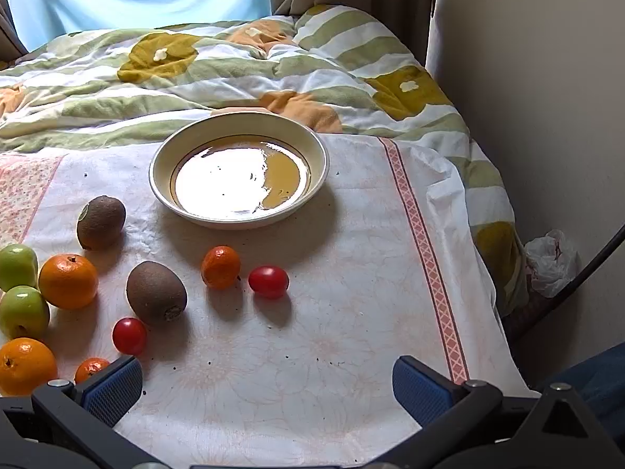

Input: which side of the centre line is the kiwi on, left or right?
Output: Left.
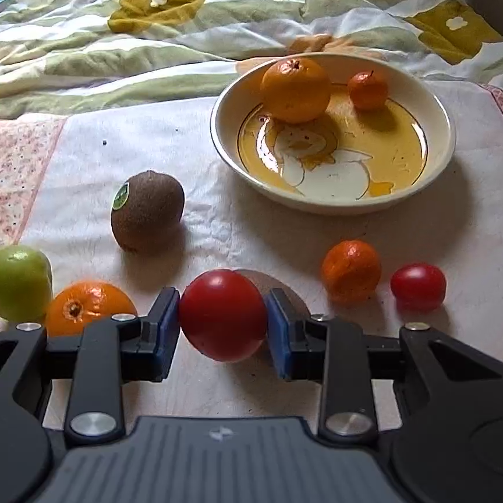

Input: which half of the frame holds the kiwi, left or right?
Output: Left.
